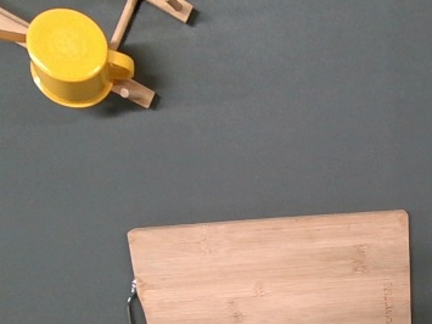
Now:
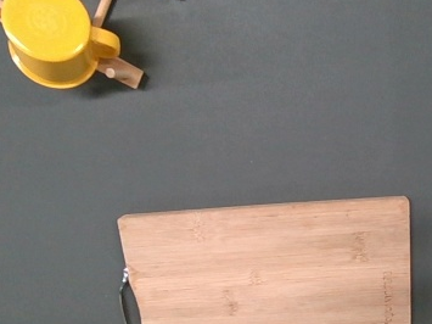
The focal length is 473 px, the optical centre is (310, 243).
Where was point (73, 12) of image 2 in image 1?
[92, 37]
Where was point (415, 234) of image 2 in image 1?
[414, 247]
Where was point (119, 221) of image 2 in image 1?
[129, 234]
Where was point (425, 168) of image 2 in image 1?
[423, 183]
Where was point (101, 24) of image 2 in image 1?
[117, 48]
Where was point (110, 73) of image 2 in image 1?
[124, 93]
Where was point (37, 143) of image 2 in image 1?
[52, 159]
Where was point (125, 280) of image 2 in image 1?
[134, 292]
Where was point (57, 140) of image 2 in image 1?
[72, 157]
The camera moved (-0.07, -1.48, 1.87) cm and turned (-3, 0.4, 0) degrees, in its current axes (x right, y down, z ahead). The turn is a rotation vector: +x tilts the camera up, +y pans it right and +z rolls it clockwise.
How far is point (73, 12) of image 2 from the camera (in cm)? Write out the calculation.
Same point in image 1: (92, 37)
Lens distortion: small
Corrected for the turn = (92, 37) rotated by (3, -0.4, 0) degrees = (83, 6)
Shift in x = 83 - 73 = 10 px
Pixels from centre = 83 - 310 = -227 px
Depth = (focal length * move right - pixels from centre * move ahead) / shift = (473 * (-0.07) - (-227) * 1.87) / 10 = (-33.11 - (-424.49)) / 10 = 391.38 / 10 = 39.1 cm
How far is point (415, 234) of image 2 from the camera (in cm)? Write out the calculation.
Same point in image 1: (414, 247)
Lens distortion: small
Corrected for the turn = (414, 247) rotated by (3, -0.4, 0) degrees = (411, 222)
Shift in y = 222 - 234 = -12 px
Pixels from centre = 222 - 243 = -21 px
Depth = (focal length * move down - pixels from centre * move ahead) / shift = (473 * (-1.48) - (-21) * 1.87) / (-12) = (-700.04 - (-39.27)) / (-12) = -660.77 / (-12) = 55.1 cm
